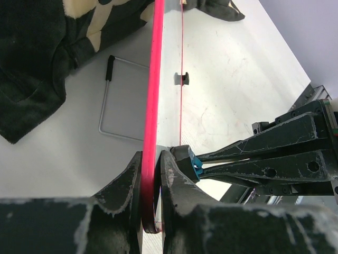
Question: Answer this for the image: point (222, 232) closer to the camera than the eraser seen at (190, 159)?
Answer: yes

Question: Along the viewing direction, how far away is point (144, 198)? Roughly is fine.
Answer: roughly 10 centimetres

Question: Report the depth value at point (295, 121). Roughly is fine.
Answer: roughly 18 centimetres

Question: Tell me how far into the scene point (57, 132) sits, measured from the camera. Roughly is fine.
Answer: roughly 32 centimetres

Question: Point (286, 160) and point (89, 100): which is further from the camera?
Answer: point (89, 100)

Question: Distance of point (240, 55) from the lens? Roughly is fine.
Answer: roughly 67 centimetres

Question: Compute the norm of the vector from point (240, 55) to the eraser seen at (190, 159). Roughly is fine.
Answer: roughly 56 centimetres

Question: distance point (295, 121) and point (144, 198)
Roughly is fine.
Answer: roughly 14 centimetres

